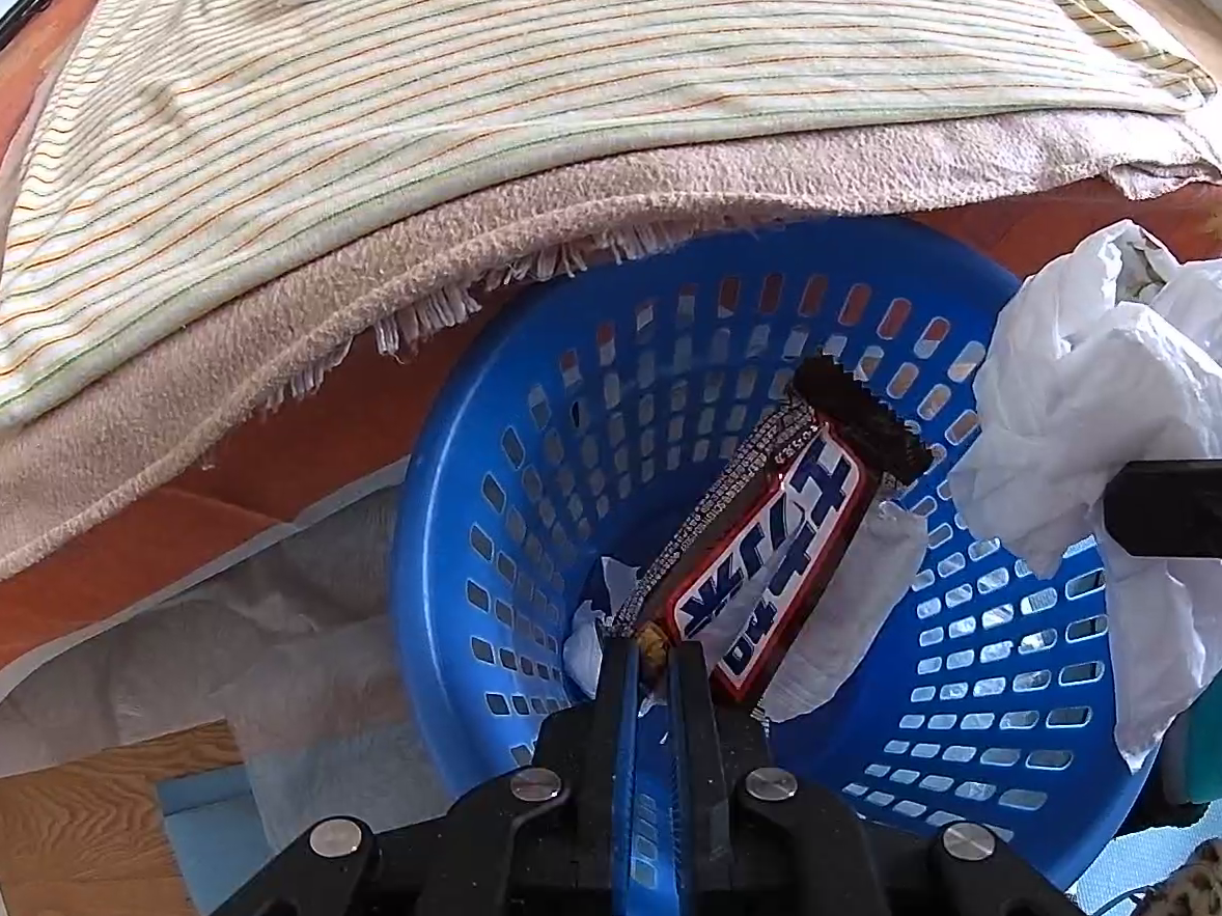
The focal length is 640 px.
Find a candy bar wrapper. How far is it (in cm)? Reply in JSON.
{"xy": [751, 560], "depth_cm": 12.9}
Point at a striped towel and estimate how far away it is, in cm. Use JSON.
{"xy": [221, 135], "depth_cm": 13.1}
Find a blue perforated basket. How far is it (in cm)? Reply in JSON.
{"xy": [590, 415], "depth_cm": 26.5}
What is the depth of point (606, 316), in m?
0.22
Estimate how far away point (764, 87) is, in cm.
14.2
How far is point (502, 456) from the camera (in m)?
0.21
